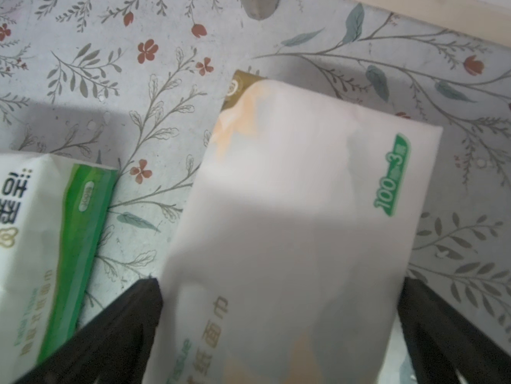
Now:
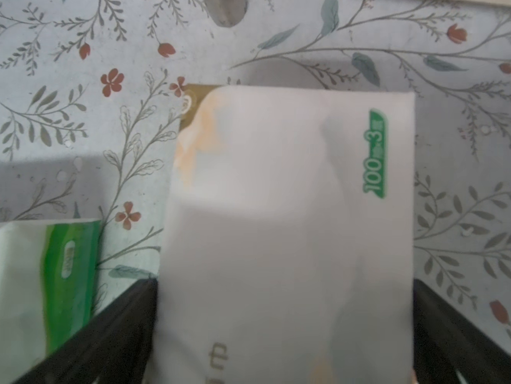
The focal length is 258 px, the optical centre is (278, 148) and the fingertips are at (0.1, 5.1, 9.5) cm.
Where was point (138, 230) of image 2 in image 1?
[148, 186]
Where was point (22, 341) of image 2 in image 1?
[41, 252]
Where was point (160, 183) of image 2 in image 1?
[173, 149]
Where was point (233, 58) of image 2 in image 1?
[256, 49]
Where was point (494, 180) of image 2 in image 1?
[479, 211]
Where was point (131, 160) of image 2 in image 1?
[152, 123]
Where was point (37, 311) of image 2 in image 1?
[56, 232]
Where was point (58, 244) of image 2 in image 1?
[80, 181]
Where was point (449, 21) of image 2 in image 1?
[469, 51]
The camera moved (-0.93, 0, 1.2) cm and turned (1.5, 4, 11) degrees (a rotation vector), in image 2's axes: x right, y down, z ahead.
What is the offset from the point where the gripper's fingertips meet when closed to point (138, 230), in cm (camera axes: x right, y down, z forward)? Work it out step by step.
In image 1: (148, 186)
Lens distortion: small
Without the rotation = (148, 186) rotated by (-1.5, -4, -11) degrees = (135, 221)
Disparity in y = 221 - 230 = -9 px, too small to triangulate
Depth: about 14.6 cm
Right of the camera: about -7.9 cm
Down from the camera: about 4.3 cm
Offset = (right, down, depth) - fingertips = (-7.9, 4.3, 14.6) - (0.1, 5.1, 9.5) = (-8.0, -0.8, 5.1) cm
If I closed now, would that point be between the fingertips? no
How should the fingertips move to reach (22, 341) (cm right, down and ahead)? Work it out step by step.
In image 1: (41, 252)
Lens distortion: small, but non-square pixels can throw off triangulation
Depth: about 9.9 cm
Right of the camera: about -9.8 cm
Down from the camera: about 6.9 cm
Offset = (right, down, depth) - fingertips = (-9.8, 6.9, 9.9) - (0.1, 5.1, 9.5) = (-9.9, 1.8, 0.4) cm
If I closed now, would that point be between the fingertips? no
